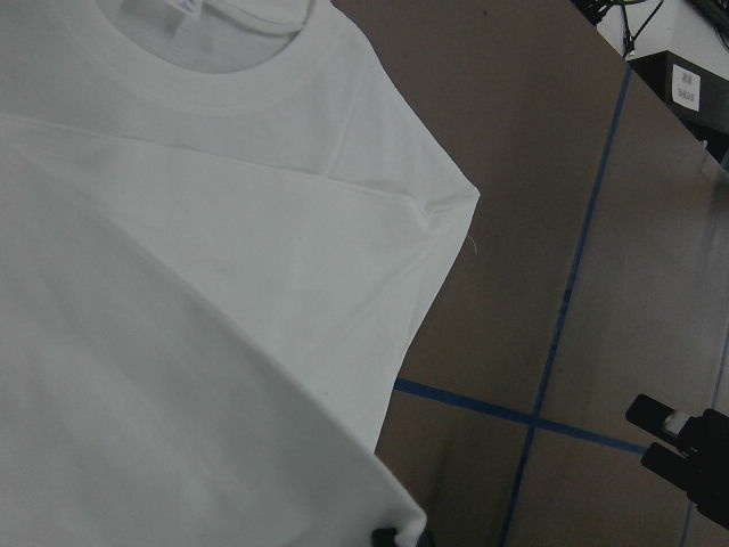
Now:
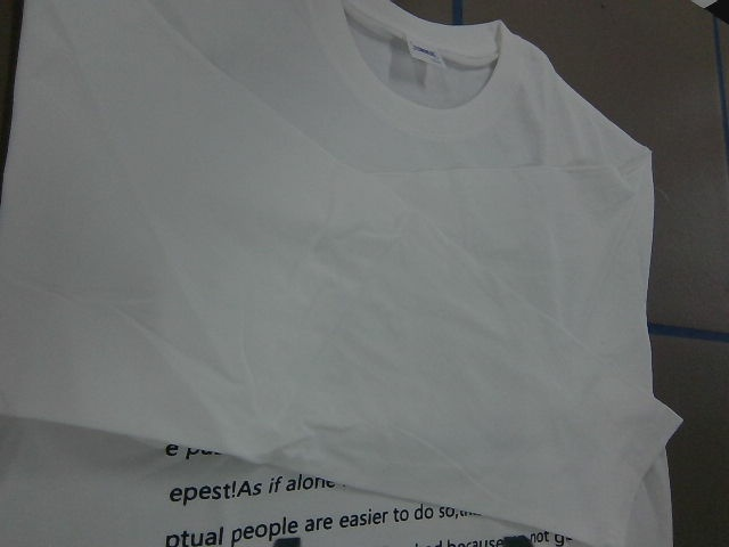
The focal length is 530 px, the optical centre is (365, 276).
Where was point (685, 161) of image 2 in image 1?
[525, 215]
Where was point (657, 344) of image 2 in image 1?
[406, 404]
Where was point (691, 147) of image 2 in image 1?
[540, 202]
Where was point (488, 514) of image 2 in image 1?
out of view
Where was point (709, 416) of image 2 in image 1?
[447, 491]
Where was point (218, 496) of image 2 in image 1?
out of view
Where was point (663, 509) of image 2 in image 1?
out of view
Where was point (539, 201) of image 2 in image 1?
[299, 214]
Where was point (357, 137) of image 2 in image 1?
[32, 70]
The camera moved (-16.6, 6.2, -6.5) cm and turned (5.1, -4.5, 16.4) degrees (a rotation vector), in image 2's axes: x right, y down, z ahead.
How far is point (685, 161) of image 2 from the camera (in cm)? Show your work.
Match in image 1: (525, 215)
Lens distortion: small
Corrected for the turn = (525, 215) rotated by (-5.1, 4.5, -16.4) degrees = (552, 212)
Shift in x = 552 - 685 = -133 px
Pixels from centre = 552 - 365 = 187 px
Depth = (focal length × move right - pixels from centre × move ahead) / shift = (530 × (-16.6) - 187 × (-6.5)) / (-133) = (-8798 - (-1215.5)) / (-133) = -7582.5 / (-133) = 57.0 cm
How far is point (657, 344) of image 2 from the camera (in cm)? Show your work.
Match in image 1: (406, 404)
Lens distortion: small
Corrected for the turn = (406, 404) rotated by (-5.1, 4.5, -16.4) degrees = (492, 433)
Shift in x = 492 - 657 = -165 px
Pixels from centre = 492 - 365 = 127 px
Depth = (focal length × move right - pixels from centre × move ahead) / shift = (530 × (-16.6) - 127 × (-6.5)) / (-165) = (-8798 - (-825.5)) / (-165) = -7972.5 / (-165) = 48.3 cm
